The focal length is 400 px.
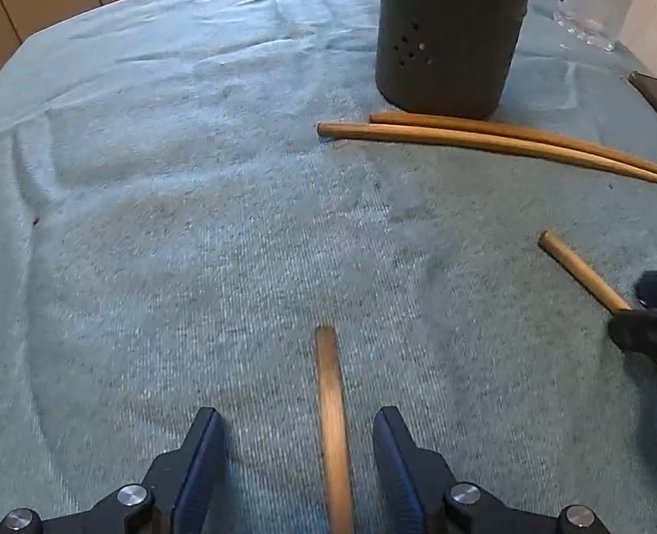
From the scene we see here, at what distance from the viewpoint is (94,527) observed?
5.5 centimetres

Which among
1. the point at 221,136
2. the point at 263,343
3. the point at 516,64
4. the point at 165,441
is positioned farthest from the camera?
the point at 516,64

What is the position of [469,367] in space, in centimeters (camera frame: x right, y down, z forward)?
(5.1, 3.5, 13.4)

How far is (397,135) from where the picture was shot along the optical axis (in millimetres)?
191

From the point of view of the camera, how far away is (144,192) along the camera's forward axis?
0.17m

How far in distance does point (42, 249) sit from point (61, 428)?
8.9 cm

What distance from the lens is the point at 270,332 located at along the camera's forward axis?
13.9 centimetres

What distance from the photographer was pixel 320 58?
0.23 meters

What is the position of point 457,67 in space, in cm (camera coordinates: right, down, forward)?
(6.5, -10.1, 17.4)

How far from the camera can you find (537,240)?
166mm

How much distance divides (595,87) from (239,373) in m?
0.34

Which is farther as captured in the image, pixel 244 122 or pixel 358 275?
pixel 244 122

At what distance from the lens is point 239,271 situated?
0.496ft

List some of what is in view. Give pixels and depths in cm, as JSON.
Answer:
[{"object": "pale blue-green cloth", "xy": [172, 220], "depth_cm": 16.3}, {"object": "dark holder", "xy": [451, 39], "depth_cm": 16.2}]

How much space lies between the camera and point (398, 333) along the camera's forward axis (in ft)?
0.46

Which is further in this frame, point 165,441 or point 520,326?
point 520,326

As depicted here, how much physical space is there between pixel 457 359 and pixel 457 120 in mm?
130

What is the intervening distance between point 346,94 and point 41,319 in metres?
0.19
